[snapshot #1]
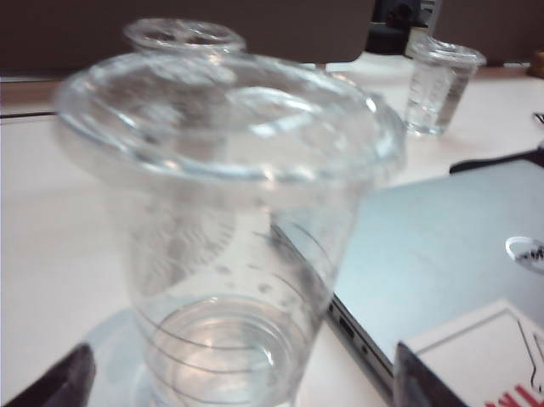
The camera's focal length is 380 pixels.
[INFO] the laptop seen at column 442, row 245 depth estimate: 27.7 cm
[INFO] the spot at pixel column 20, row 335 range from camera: 20.4 cm
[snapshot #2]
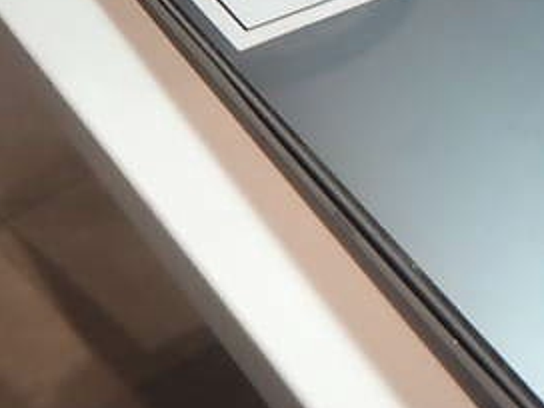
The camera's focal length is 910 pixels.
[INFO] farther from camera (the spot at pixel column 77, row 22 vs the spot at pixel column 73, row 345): The spot at pixel column 73, row 345
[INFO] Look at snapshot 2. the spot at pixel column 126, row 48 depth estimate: 29.5 cm
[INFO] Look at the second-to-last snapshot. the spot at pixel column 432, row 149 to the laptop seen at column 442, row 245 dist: 26.4 cm
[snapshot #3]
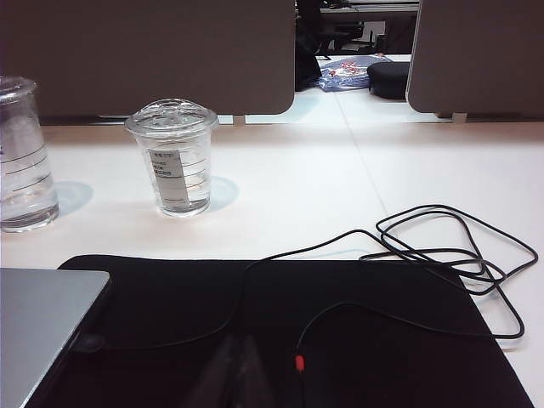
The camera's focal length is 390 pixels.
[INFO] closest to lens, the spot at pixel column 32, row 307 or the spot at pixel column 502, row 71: The spot at pixel column 32, row 307
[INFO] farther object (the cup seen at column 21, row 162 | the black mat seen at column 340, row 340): The cup
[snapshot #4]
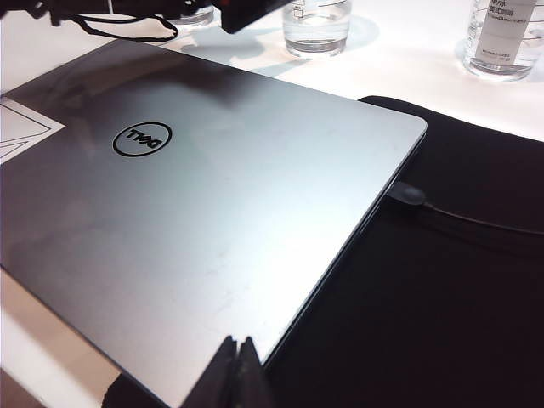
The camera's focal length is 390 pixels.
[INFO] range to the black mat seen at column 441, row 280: 19.7 cm
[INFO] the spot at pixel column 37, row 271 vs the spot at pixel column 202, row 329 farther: The spot at pixel column 37, row 271
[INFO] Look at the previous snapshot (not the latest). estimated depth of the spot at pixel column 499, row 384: 24.8 cm
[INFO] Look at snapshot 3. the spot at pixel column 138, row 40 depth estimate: 63.2 cm
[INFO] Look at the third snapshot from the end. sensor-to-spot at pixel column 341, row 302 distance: 21.5 cm
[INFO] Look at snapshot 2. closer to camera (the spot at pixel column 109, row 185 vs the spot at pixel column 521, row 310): The spot at pixel column 521, row 310
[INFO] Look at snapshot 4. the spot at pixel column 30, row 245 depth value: 20.7 cm
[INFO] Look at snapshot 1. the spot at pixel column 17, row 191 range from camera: 31.6 cm
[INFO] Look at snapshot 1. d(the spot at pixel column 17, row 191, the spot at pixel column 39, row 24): 30.9 cm
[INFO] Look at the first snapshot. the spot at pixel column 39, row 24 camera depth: 50.3 cm
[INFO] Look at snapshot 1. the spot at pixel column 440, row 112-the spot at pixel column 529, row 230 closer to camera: The spot at pixel column 529, row 230
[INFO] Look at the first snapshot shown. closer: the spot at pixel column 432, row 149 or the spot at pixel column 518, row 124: The spot at pixel column 432, row 149
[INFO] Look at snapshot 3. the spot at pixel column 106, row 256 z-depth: 36.9 cm
